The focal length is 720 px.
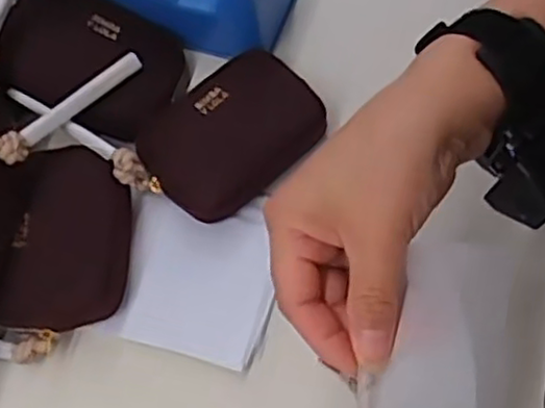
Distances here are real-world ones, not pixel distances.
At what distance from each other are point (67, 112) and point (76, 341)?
142 mm

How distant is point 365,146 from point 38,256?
0.232m

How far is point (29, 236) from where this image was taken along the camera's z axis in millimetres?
442

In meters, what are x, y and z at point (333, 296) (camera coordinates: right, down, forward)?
(0.028, 0.043, 0.328)

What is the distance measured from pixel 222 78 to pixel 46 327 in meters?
0.192

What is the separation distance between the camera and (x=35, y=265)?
1.432 feet

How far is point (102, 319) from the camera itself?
43.3cm

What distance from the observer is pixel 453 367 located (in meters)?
0.291

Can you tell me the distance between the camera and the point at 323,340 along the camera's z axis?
0.312 m

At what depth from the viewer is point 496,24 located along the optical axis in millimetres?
322

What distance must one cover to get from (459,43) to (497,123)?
41mm

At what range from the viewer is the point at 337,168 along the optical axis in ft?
1.004

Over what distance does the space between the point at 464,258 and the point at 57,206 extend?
10.23 inches

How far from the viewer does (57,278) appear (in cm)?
43.2

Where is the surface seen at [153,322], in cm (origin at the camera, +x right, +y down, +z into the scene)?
(-7.3, 7.3, 44.1)

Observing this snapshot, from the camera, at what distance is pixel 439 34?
34.2cm

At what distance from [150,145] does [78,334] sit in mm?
125

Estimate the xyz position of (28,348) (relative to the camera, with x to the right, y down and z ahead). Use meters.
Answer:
(-0.144, 0.086, 0.429)
